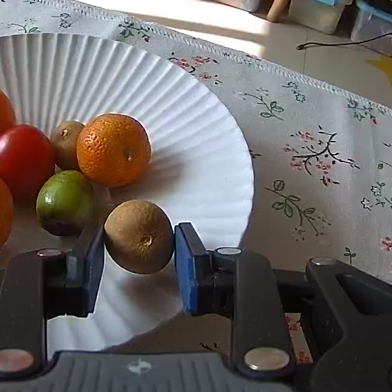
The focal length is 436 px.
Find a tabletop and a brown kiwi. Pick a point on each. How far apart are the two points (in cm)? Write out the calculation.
Tabletop: at (374, 156), depth: about 28.7 cm
Brown kiwi: at (139, 236), depth: about 13.4 cm
Offset in the image plane: about 17.5 cm
Depth offset = 28.7 - 13.4 = 15.3 cm
Total distance = sqrt(offset in the image plane^2 + depth offset^2) = sqrt(17.5^2 + 15.3^2) = 23.2 cm
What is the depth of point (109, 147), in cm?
20.3
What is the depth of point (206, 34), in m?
1.03
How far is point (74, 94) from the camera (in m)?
0.26
